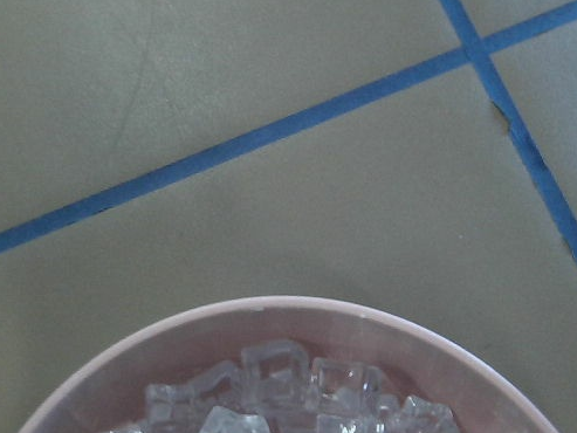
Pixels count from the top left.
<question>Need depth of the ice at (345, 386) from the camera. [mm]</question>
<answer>about 204 millimetres</answer>
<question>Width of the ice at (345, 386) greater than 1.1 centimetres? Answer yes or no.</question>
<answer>yes</answer>
